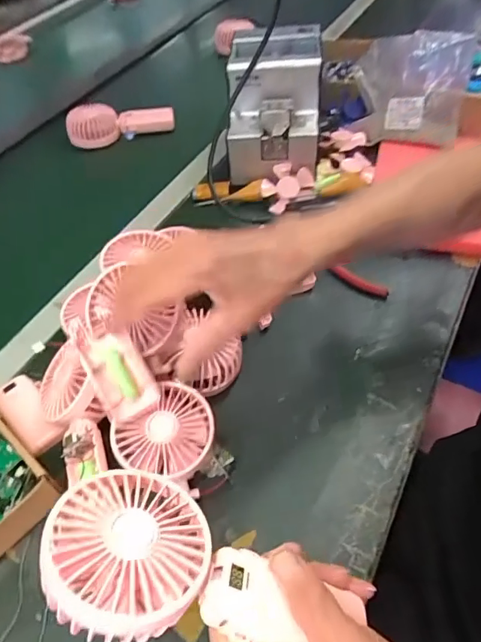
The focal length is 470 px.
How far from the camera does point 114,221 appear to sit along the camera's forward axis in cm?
106.3

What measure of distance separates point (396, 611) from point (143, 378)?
1.007 ft

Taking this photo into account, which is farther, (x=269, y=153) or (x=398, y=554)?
(x=269, y=153)

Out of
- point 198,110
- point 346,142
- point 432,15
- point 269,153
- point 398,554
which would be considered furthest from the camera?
point 432,15

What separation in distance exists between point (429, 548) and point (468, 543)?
35 mm

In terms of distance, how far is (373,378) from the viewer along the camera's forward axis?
19.06 inches

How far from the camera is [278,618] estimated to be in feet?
0.802

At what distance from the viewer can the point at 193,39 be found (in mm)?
1101

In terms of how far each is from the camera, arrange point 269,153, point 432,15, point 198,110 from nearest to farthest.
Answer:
1. point 269,153
2. point 198,110
3. point 432,15

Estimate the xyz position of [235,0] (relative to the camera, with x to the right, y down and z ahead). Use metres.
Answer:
(-0.015, -0.796, 1.240)

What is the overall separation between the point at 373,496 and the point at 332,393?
115 mm

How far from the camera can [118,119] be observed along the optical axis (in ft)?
2.663

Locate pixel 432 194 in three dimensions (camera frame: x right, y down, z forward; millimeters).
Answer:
(155, -102, 397)

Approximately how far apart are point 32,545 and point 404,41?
782 millimetres

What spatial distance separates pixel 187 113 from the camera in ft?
3.446

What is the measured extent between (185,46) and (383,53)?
1.834 ft

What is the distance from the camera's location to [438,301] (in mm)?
549

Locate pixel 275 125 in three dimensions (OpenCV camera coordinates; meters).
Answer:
(0.046, -0.261, 0.659)

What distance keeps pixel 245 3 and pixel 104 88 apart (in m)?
0.501

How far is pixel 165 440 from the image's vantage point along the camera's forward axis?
39.8 cm

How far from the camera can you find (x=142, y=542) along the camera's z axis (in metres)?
0.244

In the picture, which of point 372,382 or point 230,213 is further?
point 230,213

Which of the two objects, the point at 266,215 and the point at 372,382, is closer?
the point at 372,382
